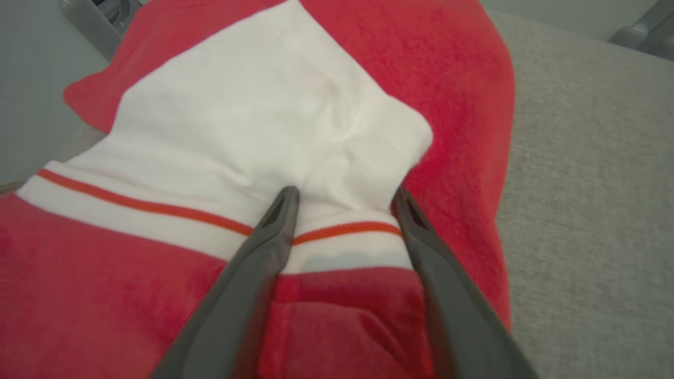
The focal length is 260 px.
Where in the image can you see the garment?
[326,105]

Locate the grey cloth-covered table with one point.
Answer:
(589, 210)

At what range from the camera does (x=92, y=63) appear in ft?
1.326

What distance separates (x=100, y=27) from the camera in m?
0.392

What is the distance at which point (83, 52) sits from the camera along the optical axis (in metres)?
0.386
